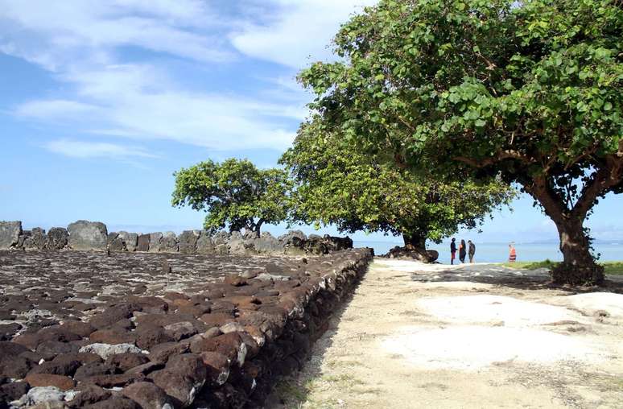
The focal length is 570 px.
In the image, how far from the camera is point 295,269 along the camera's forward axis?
10586 millimetres

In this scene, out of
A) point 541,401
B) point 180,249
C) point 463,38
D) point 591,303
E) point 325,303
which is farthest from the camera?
point 180,249

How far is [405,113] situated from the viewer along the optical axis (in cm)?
1321

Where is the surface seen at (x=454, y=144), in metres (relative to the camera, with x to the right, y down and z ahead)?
(3.50, -1.47, 14.10)

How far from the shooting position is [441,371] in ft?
19.8

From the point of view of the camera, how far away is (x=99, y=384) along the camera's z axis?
297 cm

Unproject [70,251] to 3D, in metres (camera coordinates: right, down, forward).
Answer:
(-8.59, 1.68, 20.48)

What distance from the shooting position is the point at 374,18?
14969mm

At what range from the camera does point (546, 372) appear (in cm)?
605

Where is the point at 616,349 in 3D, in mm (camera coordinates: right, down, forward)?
(3828, 1825, 7223)

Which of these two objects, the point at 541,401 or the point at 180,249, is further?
the point at 180,249

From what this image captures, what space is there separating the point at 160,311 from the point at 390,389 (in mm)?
2270

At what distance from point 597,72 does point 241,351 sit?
9.17m

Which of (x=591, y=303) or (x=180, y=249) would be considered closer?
(x=591, y=303)

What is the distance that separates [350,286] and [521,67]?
6308 millimetres

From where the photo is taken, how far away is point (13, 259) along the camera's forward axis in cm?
1428

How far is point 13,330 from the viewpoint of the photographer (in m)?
4.55

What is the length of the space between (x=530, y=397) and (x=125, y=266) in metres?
9.65

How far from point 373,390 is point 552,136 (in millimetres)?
8760

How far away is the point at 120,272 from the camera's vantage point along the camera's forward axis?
35.9ft

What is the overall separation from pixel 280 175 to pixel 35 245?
15495mm

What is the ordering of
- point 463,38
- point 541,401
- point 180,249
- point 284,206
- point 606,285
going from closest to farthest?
point 541,401 → point 463,38 → point 606,285 → point 180,249 → point 284,206

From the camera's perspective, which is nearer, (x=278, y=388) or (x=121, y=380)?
(x=121, y=380)
